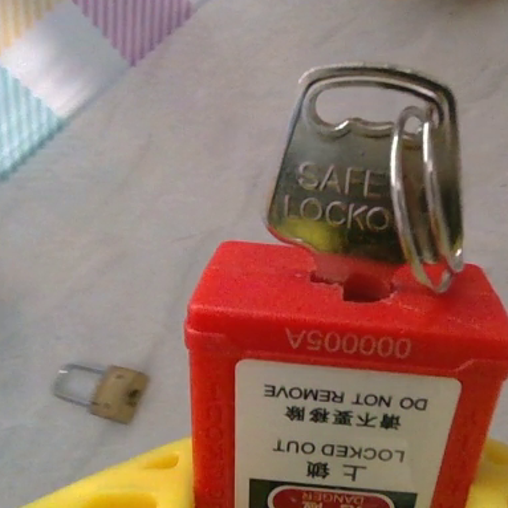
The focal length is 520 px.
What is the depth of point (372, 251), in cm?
6.2
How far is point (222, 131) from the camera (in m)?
0.398
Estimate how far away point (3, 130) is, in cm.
49.8
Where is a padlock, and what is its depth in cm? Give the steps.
Position in the image: (110, 391)
Endpoints: (92, 413), (105, 368)
Size in pixels = sqrt((105 - 92)^2 + (413 - 368)^2) = 47 px
Physical size: about 2.6 cm
Distance = focal length * physical size / size in pixels = 520 * 2.6 / 47 = 28.8 cm
